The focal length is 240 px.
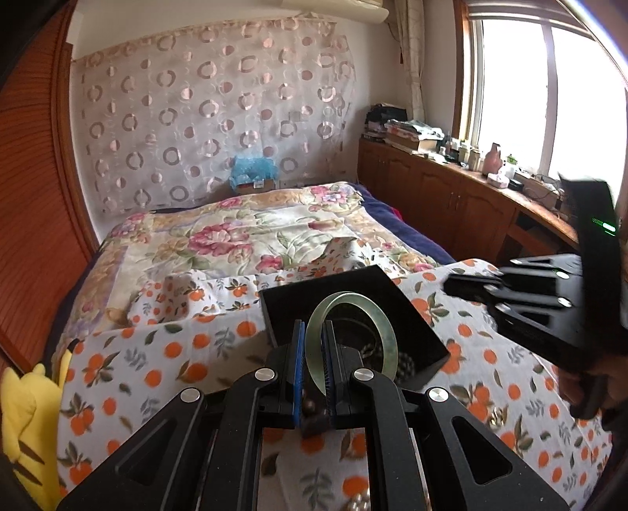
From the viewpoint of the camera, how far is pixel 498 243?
1.026m

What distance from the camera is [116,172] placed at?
1.324 m

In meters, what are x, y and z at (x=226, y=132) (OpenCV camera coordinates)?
(-0.678, -1.045, 1.578)

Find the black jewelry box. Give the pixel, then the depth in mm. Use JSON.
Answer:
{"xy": [345, 285], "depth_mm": 243}

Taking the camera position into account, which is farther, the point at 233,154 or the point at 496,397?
the point at 233,154

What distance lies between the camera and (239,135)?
163.4cm

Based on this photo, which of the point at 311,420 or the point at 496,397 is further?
the point at 496,397

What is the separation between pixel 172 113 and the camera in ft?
4.229

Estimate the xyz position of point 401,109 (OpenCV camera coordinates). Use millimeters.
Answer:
(761, -1369, 1668)

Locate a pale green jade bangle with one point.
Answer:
(386, 338)

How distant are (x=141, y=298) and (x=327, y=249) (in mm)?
570

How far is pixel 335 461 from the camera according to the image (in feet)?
0.476

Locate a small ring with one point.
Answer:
(497, 419)

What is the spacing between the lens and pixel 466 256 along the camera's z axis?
126.9 cm

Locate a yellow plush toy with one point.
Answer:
[23, 424]

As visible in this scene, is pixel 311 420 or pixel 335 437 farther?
pixel 335 437

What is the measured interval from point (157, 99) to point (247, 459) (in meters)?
2.047

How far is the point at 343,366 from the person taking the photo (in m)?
0.086

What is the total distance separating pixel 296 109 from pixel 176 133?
3.142 ft

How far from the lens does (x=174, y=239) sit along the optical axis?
0.957m

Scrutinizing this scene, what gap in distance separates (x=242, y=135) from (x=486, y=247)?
6.168 feet
